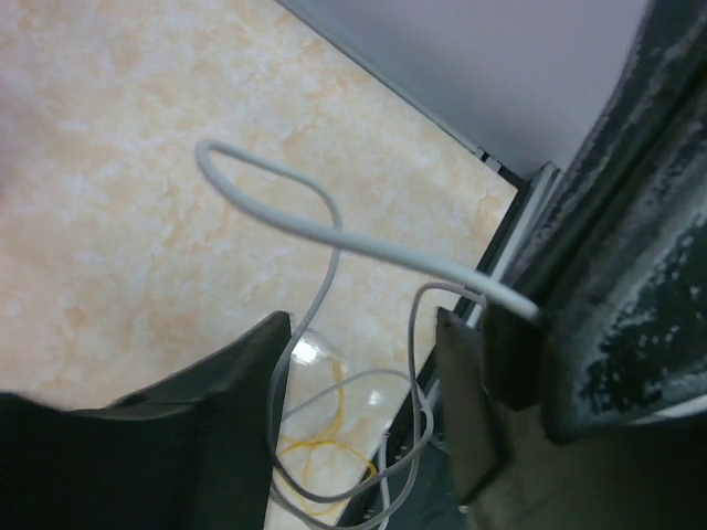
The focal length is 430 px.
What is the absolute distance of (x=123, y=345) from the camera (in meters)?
0.356

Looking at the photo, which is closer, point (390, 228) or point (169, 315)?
point (169, 315)

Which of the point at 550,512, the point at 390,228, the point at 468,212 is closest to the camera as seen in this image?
the point at 550,512

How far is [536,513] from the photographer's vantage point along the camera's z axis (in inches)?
2.65

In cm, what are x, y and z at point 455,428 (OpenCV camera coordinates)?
(2.6, 4.4, 11.6)

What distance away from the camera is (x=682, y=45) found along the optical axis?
2.03 inches

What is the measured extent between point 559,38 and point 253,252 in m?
0.403

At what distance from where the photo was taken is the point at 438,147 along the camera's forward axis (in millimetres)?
545

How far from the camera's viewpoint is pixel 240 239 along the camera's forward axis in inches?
16.53

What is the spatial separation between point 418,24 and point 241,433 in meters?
0.575

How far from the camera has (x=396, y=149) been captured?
0.522 m

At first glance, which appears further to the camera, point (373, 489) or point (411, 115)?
point (411, 115)

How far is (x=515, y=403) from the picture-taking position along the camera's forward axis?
0.068m

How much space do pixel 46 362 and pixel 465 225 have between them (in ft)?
1.416

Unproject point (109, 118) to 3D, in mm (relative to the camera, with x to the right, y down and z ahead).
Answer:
(-245, -144, 419)

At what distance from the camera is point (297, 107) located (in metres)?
0.497

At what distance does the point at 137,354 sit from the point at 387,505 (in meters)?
0.250

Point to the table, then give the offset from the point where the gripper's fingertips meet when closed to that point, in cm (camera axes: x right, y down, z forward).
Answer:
(134, 220), offset (-20.7, -6.1, 24.4)

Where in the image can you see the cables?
(386,251)
